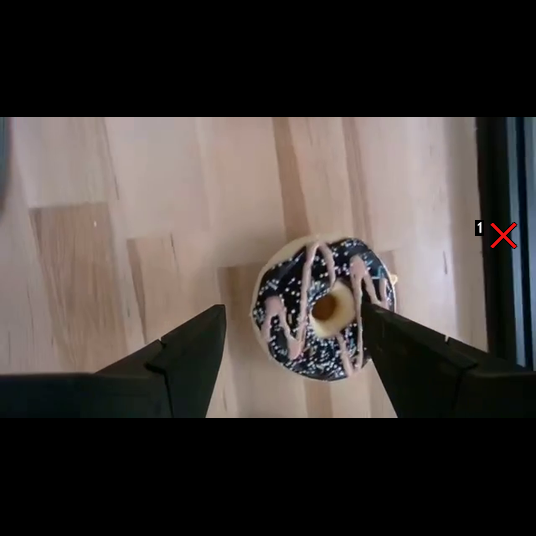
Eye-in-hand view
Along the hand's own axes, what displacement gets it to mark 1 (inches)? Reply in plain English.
Getting the fingertips onto mark 1 requires moving 5.6 inches right, 0.5 inches up and 3.2 inches forward.
